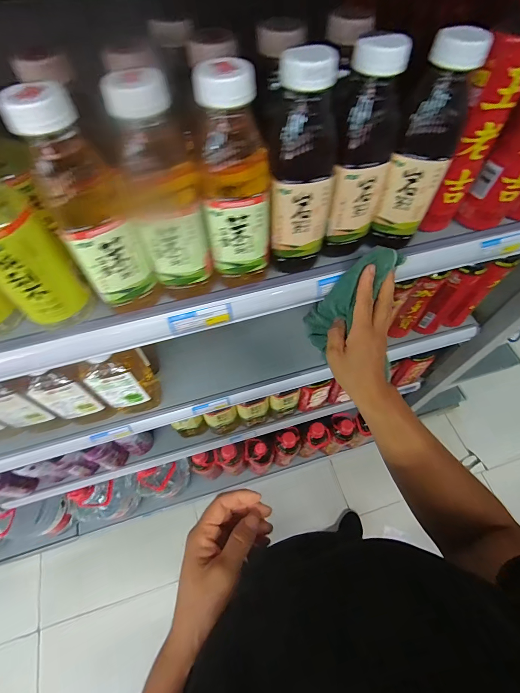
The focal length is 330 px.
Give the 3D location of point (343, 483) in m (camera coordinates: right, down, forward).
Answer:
(0.336, 0.553, 1.309)

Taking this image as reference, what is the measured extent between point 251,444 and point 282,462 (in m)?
0.227

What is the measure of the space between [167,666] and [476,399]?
1789 mm

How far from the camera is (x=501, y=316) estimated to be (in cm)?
73.3

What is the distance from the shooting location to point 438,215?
1.344 feet

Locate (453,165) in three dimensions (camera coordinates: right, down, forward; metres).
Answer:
(0.215, -0.201, 0.361)

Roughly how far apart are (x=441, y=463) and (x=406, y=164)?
328 millimetres

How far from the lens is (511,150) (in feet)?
1.160

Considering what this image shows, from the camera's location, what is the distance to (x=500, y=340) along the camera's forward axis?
0.762 m

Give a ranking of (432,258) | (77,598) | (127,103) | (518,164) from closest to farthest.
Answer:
(127,103), (518,164), (432,258), (77,598)

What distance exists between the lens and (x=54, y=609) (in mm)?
1187

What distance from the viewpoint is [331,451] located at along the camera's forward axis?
1.183 metres

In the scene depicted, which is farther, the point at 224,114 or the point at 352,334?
the point at 352,334

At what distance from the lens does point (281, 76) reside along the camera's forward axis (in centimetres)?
24.5

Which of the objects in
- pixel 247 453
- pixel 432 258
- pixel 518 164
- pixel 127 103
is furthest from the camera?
pixel 247 453

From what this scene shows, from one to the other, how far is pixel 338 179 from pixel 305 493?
1.254 m

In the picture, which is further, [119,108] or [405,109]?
[405,109]

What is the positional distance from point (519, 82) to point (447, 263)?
0.230 m

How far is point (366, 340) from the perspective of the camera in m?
0.379

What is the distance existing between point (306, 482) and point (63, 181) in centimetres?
132.1

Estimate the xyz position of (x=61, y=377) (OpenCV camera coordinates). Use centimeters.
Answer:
(-28.8, 4.4, 47.1)

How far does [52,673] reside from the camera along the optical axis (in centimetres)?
112.7

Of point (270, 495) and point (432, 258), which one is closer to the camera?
point (432, 258)
